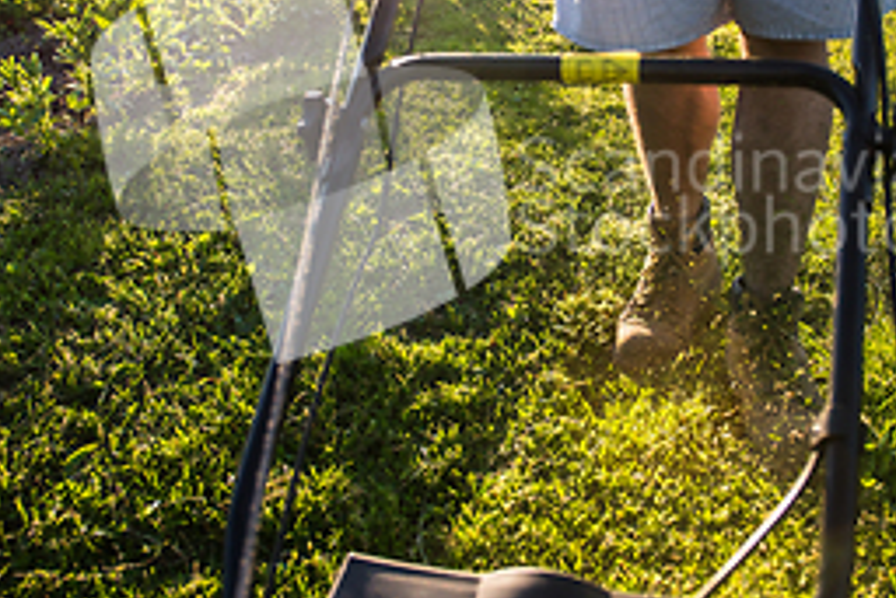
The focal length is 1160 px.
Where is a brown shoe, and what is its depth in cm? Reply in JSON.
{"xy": [771, 368], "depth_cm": 124.7}
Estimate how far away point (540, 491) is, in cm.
119.0
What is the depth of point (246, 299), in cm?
154.9
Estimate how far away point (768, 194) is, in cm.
118.9
